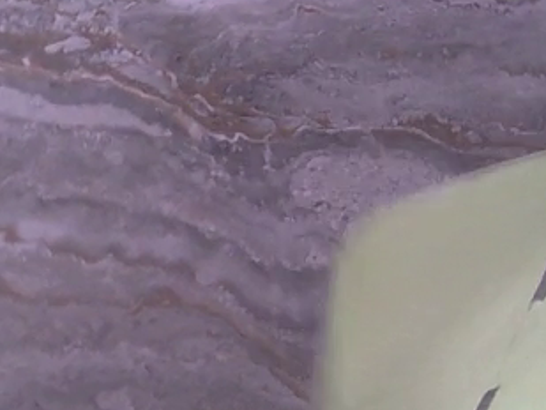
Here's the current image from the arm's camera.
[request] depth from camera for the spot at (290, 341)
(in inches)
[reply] The camera is 7.8 inches from the spot at (290, 341).
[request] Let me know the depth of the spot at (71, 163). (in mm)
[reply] 228 millimetres.
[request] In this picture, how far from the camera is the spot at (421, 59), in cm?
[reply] Approximately 28.1 centimetres.
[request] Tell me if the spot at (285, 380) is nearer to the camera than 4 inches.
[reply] No.
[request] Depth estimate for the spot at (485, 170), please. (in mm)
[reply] Roughly 248 millimetres.
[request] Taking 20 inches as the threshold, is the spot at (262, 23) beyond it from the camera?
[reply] No.
